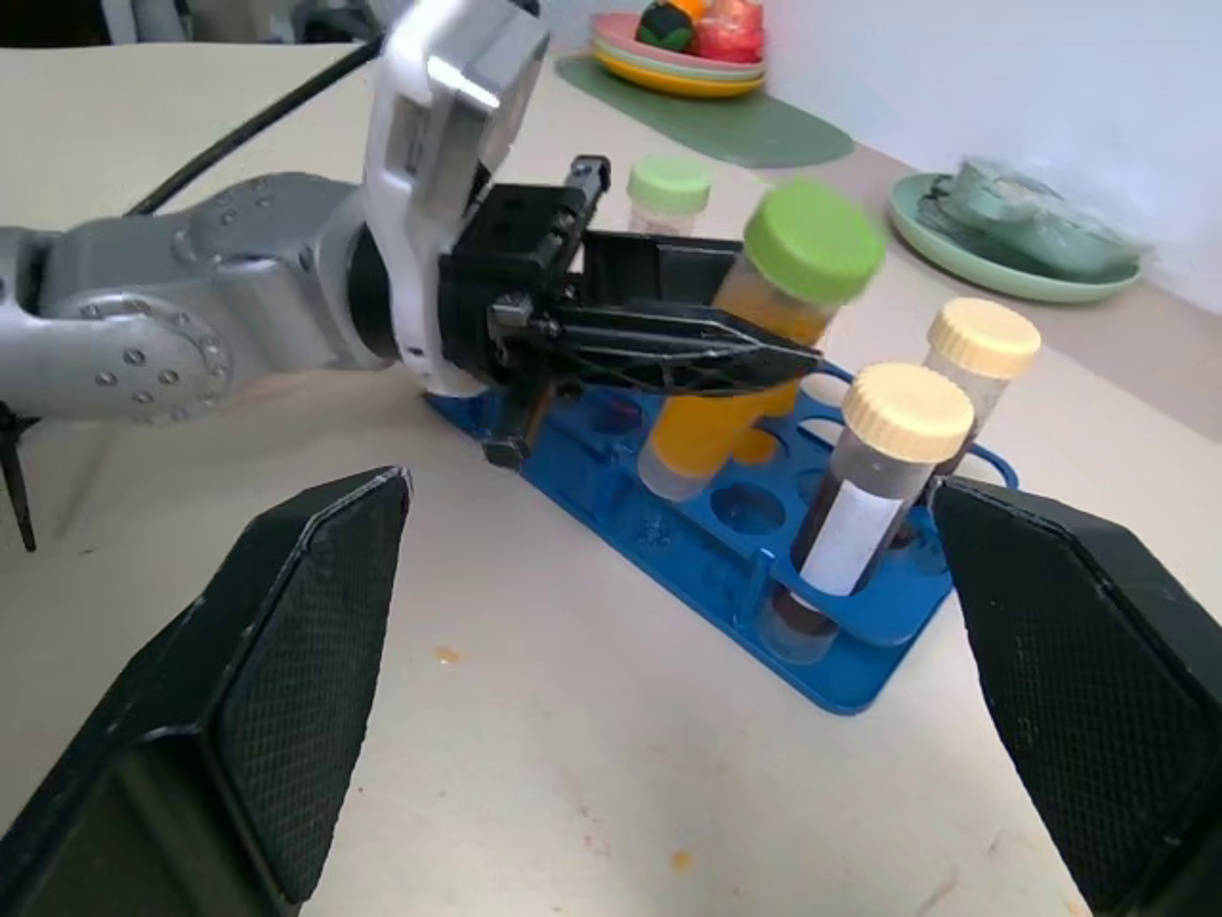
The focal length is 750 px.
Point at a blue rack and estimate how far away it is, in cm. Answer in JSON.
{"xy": [715, 549], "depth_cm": 27.6}
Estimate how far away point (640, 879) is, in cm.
21.5
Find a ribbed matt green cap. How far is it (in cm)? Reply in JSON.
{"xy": [812, 243], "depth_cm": 19.8}
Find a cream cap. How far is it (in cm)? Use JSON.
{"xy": [902, 409], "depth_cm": 20.3}
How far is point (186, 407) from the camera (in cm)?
24.5
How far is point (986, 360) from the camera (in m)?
0.243
